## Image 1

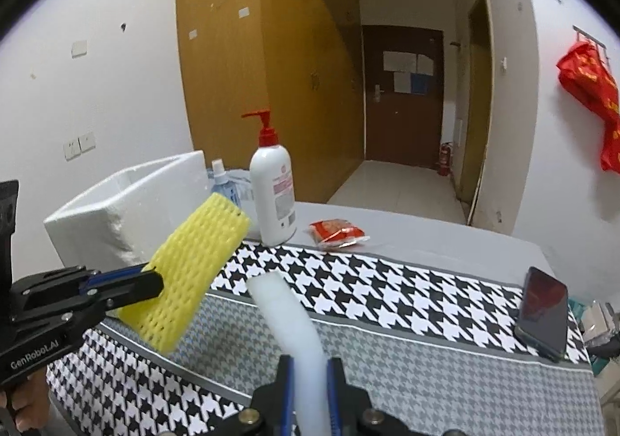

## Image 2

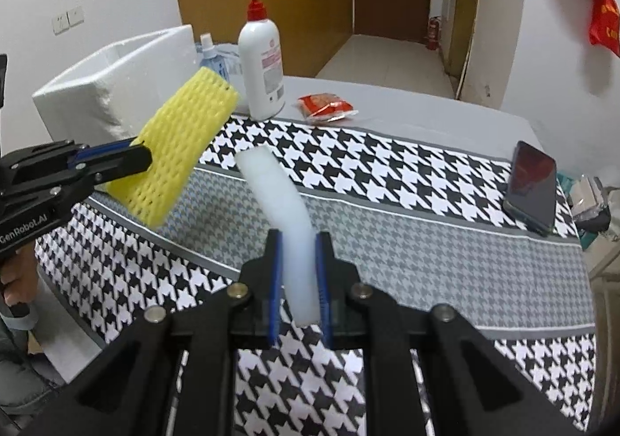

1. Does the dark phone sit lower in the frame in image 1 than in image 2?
Yes
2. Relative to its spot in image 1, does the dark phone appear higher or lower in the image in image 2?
Higher
